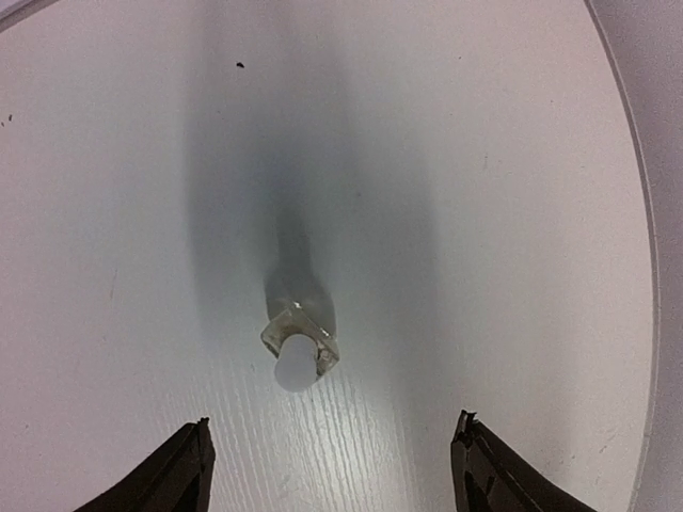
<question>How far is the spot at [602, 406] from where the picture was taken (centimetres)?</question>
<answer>20.3 cm</answer>
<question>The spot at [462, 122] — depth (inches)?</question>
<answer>7.8 in</answer>
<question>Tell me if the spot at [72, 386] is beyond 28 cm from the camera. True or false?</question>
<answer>false</answer>
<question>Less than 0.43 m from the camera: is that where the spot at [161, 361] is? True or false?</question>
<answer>true</answer>
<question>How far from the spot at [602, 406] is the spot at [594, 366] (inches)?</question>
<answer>1.5 in</answer>
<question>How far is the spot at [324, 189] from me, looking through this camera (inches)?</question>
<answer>7.7 in</answer>
